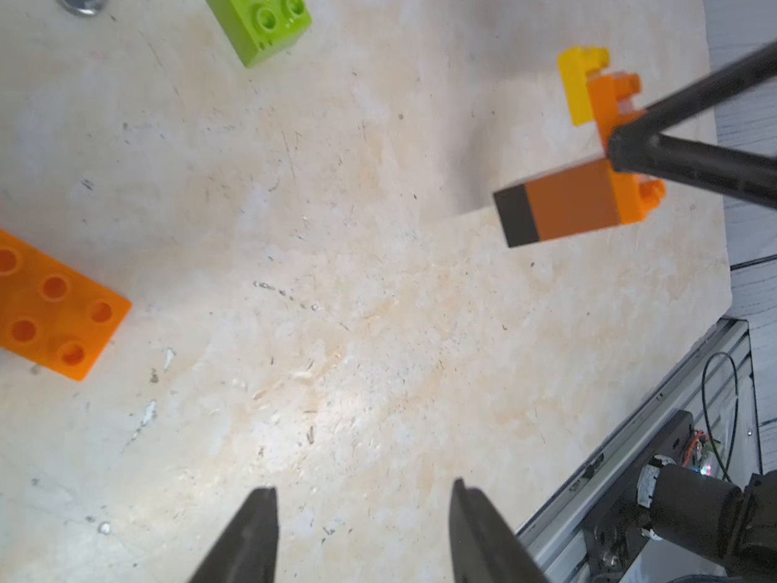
Which direction, left or right, do you sweep the black brick @ <517, 216> to get it closer to the gripper, as the camera sees it? -> left
Which sideways error, left or right from the camera's view, does the black brick @ <517, 216> have when the gripper is the reference? -> right
Gripper yanks the brown brick @ <573, 201> sideways, camera view: which way does it go, left or right? -> left
